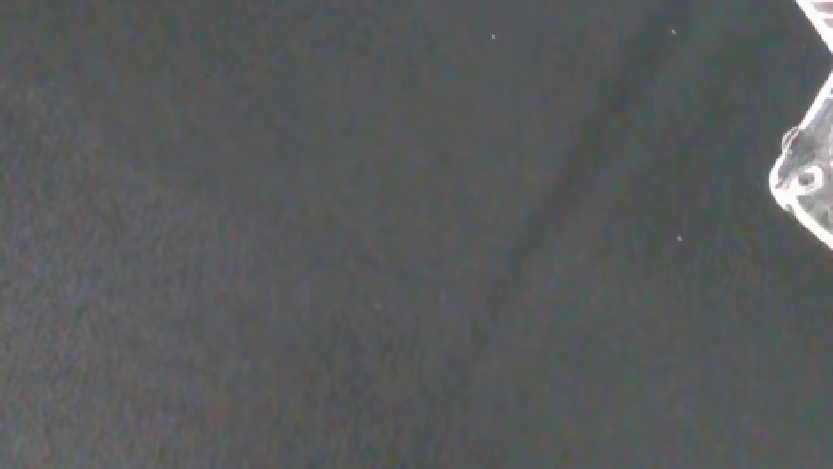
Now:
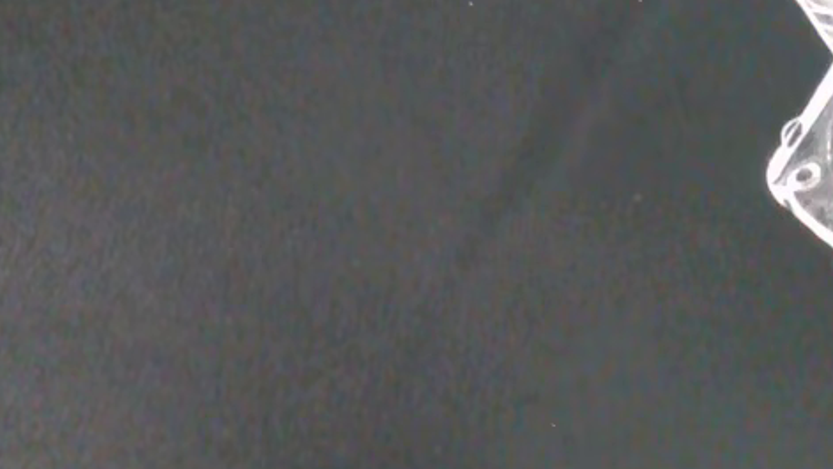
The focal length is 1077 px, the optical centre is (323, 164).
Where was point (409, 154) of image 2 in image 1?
[431, 193]
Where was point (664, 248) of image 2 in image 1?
[706, 292]
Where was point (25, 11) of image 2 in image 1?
[32, 47]
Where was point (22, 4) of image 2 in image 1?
[29, 39]
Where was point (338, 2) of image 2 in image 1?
[354, 36]
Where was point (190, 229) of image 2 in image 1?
[203, 270]
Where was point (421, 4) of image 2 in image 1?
[440, 37]
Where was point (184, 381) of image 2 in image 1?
[199, 430]
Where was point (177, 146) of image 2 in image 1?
[189, 184]
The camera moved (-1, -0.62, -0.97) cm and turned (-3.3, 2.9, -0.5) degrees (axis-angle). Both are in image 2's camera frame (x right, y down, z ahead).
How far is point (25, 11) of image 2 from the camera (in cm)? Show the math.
Same point in image 1: (32, 47)
Lens distortion: small
Corrected for the turn = (32, 47) rotated by (3.3, -2.9, 0.5) degrees = (-29, -21)
Parallax in x = -29 - 25 = -54 px
Pixels from centre = -29 - 323 = -352 px
Depth = (focal length · move right - pixels from centre · move ahead) / parallax = (1077 · (-1) - (-352) · (-0.97)) / (-54) = (-1077 - 341.44) / (-54) = -1418.44 / (-54) = 26.3 cm
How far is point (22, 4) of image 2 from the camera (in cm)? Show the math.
Same point in image 1: (29, 39)
Lens distortion: small
Corrected for the turn = (29, 39) rotated by (3.3, -2.9, 0.5) degrees = (-32, -30)
Parallax in x = -32 - 22 = -54 px
Pixels from centre = -32 - 323 = -355 px
Depth = (focal length · move right - pixels from centre · move ahead) / parallax = (1077 · (-1) - (-355) · (-0.97)) / (-54) = (-1077 - 344.35) / (-54) = -1421.35 / (-54) = 26.3 cm
